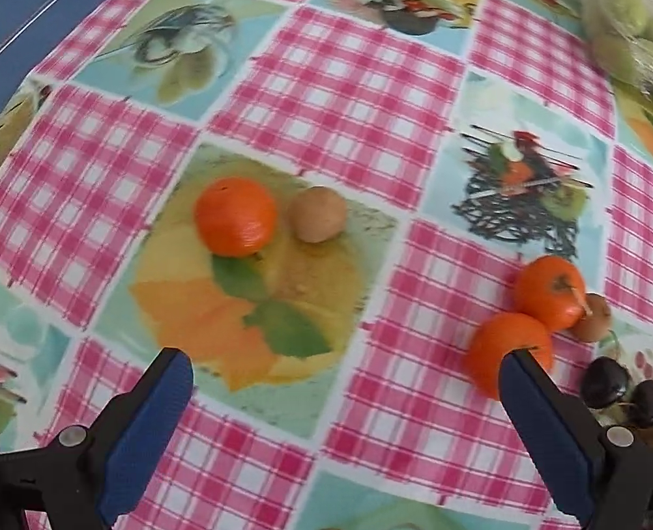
(1) Is the pink-checked picture tablecloth near (345, 102) less than 14 centimeters out from the lens?
Solution: no
(2) Tell me how far it is between the pink-checked picture tablecloth near (345, 102) and the surface at (363, 154). Roughly is fine.
Solution: 4 centimeters
(3) How far off is the surface at (158, 146) from whoever took this picture? Roughly is fine.
Solution: 20 centimeters
(4) Report the depth value at the surface at (598, 12). Roughly is fine.
Solution: 22 centimeters
(5) From this vantage point, how far off is the surface at (363, 154)? Roughly is fine.
Solution: 21 centimeters
(6) Is the surface at (578, 157) in excess of 12 centimeters from the lens?
Solution: yes
(7) Please tell me whether the surface at (647, 123) or the surface at (241, 144) is farther from the camera.
Solution: the surface at (647, 123)
